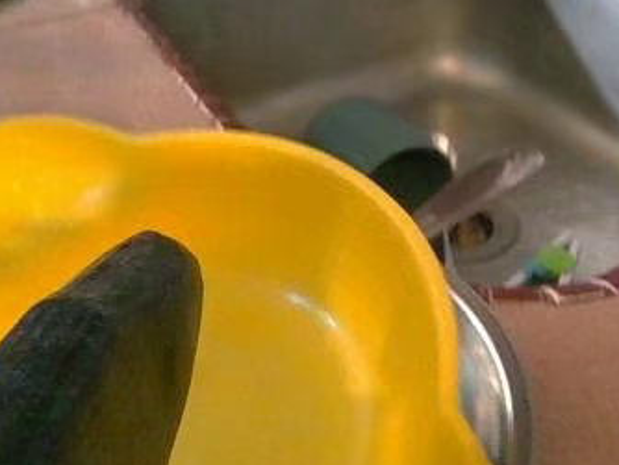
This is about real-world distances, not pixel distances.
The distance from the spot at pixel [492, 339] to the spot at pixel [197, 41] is 43 centimetres.
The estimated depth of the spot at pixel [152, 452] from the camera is 9 centimetres.
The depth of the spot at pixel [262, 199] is 17 centimetres.
